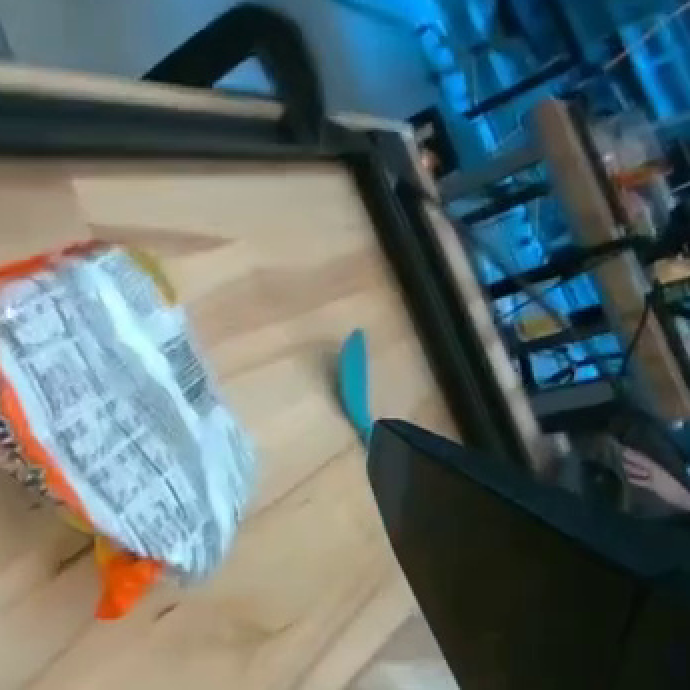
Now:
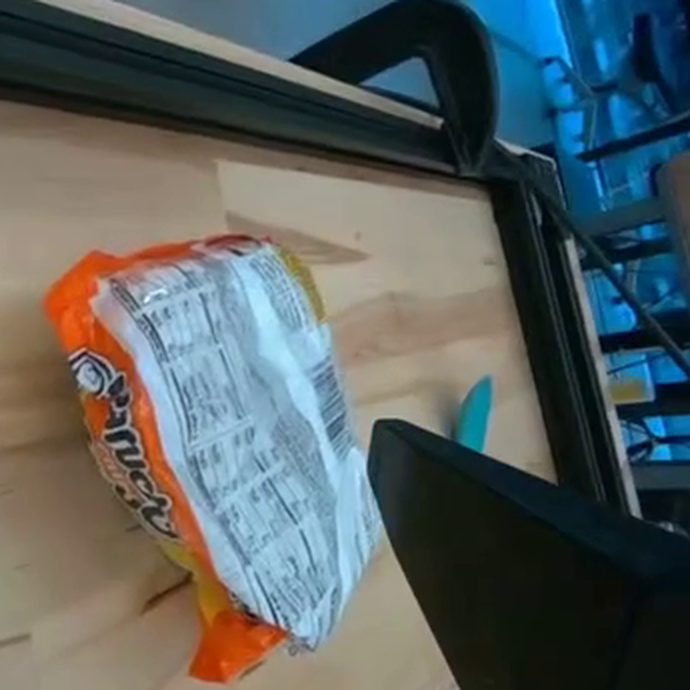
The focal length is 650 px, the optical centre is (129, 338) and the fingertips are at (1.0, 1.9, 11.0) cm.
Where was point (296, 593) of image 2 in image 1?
[168, 530]
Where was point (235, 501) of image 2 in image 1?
[104, 463]
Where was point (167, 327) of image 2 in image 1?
[23, 329]
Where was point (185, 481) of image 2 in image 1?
[54, 452]
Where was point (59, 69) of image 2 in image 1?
out of view
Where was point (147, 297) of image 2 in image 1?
[3, 307]
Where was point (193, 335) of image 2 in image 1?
[48, 332]
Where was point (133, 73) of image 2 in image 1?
out of view
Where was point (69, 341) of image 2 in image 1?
out of view
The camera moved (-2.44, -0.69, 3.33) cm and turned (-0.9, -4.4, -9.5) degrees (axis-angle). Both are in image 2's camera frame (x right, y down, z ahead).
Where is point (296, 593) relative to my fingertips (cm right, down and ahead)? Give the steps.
Same point in image 1: (168, 530)
Lens distortion: small
With the camera's turn undone = (168, 530) rotated by (0.9, 4.4, 9.5) degrees = (186, 528)
Disparity in x = 186 - 296 = -110 px
Pixels from centre = 186 - 129 = 57 px
Depth = (focal length × move right - pixels from centre × move ahead) / disparity = (650 × (-2.44) - 57 × 3.33) / (-110) = (-1586 - 189.81) / (-110) = -1775.81 / (-110) = 16.1 cm
Right of the camera = (x - centre x) × depth / focal length = (296 - 129) × 16.1 / 650 = 4.1 cm
Down from the camera = (y - centre y) × depth / focal length = (593 - 338) × 16.1 / 650 = 6.3 cm
Offset = (right, down, depth) - fingertips = (4.1, 6.3, 16.1) - (1.0, 1.9, 11.0) = (3.1, 4.4, 5.1) cm
Between the fingers? no
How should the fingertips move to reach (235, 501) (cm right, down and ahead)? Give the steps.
Same point in image 1: (104, 463)
Lens distortion: small
With the camera's turn undone = (104, 463) rotated by (0.9, 4.4, 9.5) degrees = (134, 451)
Disparity in x = 134 - 235 = -101 px
Pixels from centre = 134 - 129 = 5 px
Depth = (focal length × move right - pixels from centre × move ahead) / disparity = (650 × (-2.44) - 5 × 3.33) / (-101) = (-1586 - 16.65) / (-101) = -1602.65 / (-101) = 15.9 cm
Right of the camera = (x - centre x) × depth / focal length = (235 - 129) × 15.9 / 650 = 2.6 cm
Down from the camera = (y - centre y) × depth / focal length = (501 - 338) × 15.9 / 650 = 4.0 cm
Offset = (right, down, depth) - fingertips = (2.6, 4.0, 15.9) - (1.0, 1.9, 11.0) = (1.6, 2.1, 4.9) cm
Between the fingers? no
